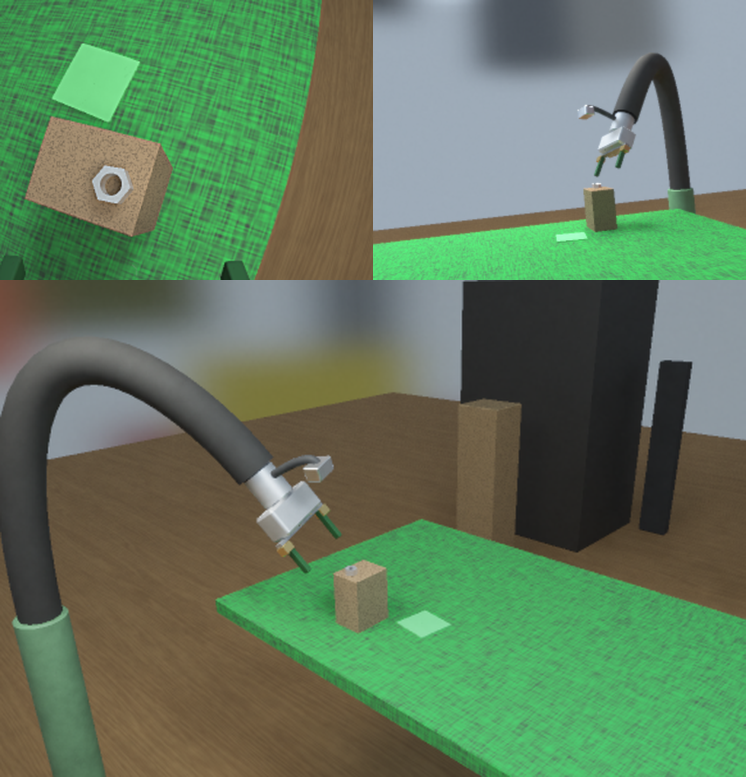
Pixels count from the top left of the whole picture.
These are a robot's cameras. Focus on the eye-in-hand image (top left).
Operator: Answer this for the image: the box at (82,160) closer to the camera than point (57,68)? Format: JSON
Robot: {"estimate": true}
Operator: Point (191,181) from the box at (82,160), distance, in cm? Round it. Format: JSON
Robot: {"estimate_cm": 11}
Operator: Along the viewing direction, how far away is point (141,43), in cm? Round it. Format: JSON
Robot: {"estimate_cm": 31}
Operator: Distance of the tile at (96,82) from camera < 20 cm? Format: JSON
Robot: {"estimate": false}
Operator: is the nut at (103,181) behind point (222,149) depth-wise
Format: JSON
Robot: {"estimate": false}
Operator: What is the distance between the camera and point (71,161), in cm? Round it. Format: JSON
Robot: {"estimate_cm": 18}
